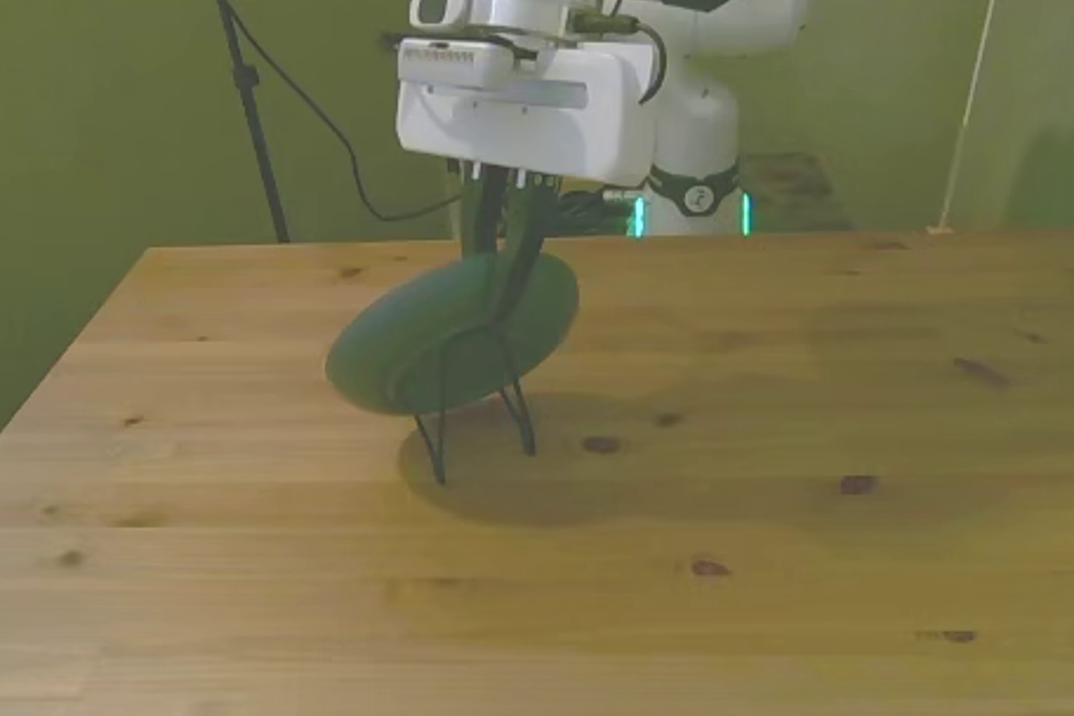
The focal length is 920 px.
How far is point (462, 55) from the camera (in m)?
0.58
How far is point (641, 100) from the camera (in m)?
0.52
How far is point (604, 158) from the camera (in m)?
0.52
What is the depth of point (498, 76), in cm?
57.5
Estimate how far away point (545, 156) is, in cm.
54.7
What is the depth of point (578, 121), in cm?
53.0
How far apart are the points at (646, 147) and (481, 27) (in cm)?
12.2
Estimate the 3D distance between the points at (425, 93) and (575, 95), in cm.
13.1
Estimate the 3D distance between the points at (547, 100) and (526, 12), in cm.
5.1
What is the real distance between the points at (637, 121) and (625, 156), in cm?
2.2
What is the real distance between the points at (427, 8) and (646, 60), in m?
0.16
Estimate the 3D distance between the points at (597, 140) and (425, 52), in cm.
15.8
